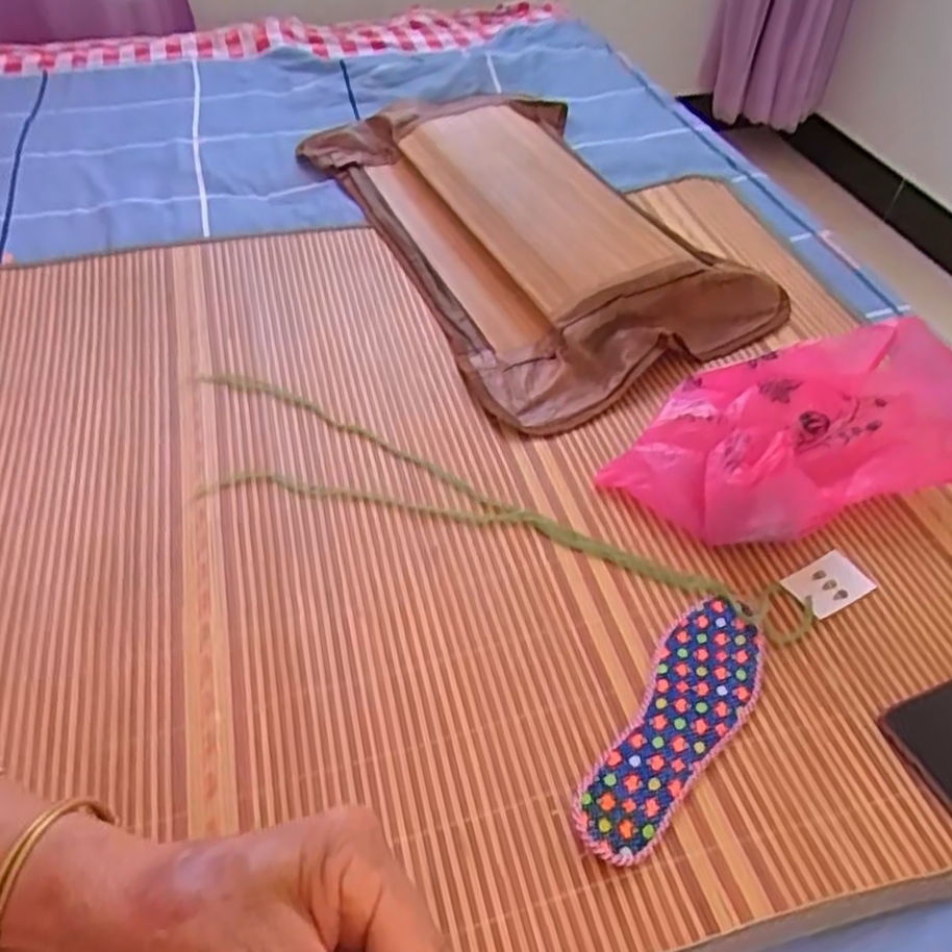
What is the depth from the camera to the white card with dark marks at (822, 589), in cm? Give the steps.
Edges: (779, 581), (877, 586)
True size across the line of sight ~ 7.6 cm
Size in pixels = sqrt((877 - 779)**2 + (586 - 581)**2) = 98 px
Focal length ~ 760 px
Depth = focal length * true size / size in pixels = 760 * 7.6 / 98 = 58.9 cm
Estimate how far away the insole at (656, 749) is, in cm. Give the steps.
Edges: (737, 610), (600, 859)
True size across the line of sight ~ 19.1 cm
Size in pixels = sqrt((737 - 600)**2 + (859 - 610)**2) = 284 px
Depth = focal length * true size / size in pixels = 760 * 19.1 / 284 = 51.1 cm
